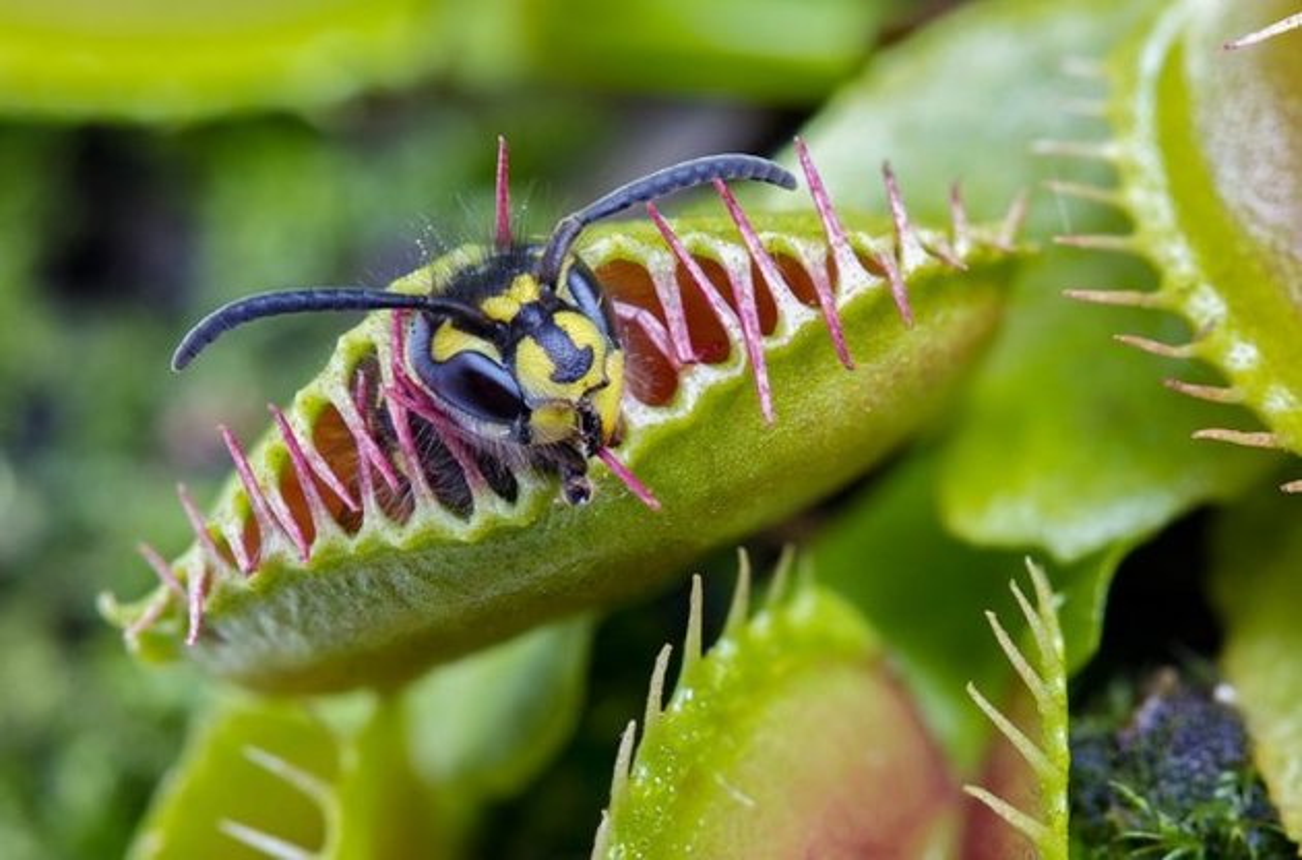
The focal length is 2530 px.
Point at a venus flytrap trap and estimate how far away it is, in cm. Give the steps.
Pixel: (494, 530)
Opposite edges: (129, 641), (1009, 251)
Apparent size = √((1009 − 129)² + (641 − 251)²) = 963 px
True size ≈ 1.8 cm
Distance = focal length × true size ÷ apparent size = 2530 × 1.8 ÷ 963 = 4.7 cm
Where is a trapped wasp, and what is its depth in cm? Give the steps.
Pixel: (513, 335)
Opposite edges: (172, 366), (792, 187)
Apparent size = √((792 − 172)² + (366 − 187)²) = 645 px
True size ≈ 1.1 cm
Distance = focal length × true size ÷ apparent size = 2530 × 1.1 ÷ 645 = 4.3 cm
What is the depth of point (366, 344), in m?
0.05
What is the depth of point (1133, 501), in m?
0.06
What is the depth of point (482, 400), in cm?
4.4
